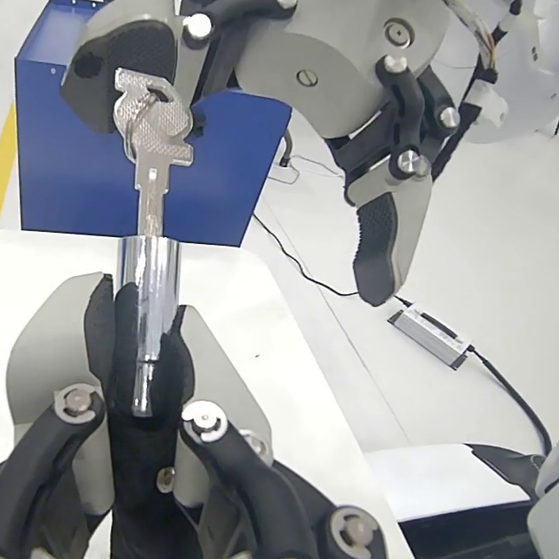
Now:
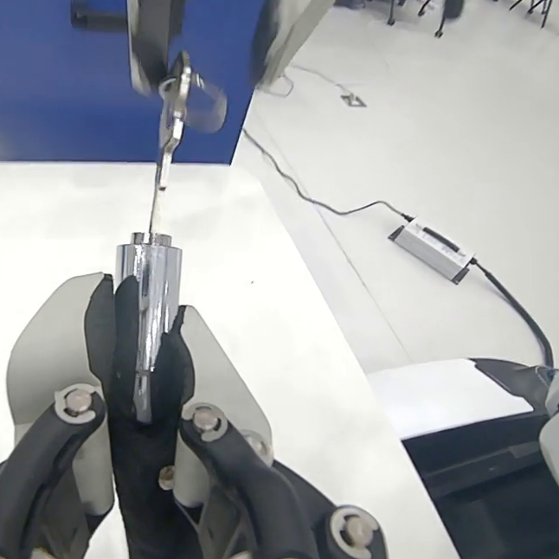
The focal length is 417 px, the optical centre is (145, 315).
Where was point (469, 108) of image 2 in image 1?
[465, 203]
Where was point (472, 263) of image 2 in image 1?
[469, 350]
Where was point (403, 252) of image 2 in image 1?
[402, 335]
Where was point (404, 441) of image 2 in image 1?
[401, 523]
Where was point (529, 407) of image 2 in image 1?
[525, 495]
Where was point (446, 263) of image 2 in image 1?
[444, 349]
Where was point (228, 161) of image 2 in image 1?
[238, 244]
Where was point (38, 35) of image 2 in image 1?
[79, 128]
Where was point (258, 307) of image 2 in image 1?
[262, 380]
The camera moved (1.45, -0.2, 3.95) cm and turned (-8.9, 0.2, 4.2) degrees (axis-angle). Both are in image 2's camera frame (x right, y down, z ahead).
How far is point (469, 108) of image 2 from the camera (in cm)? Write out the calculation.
In image 1: (465, 203)
Lens distortion: too large to triangulate
Depth: about 242.9 cm
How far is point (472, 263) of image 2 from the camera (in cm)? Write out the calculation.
In image 1: (469, 350)
Lens distortion: too large to triangulate
Depth: about 146.9 cm
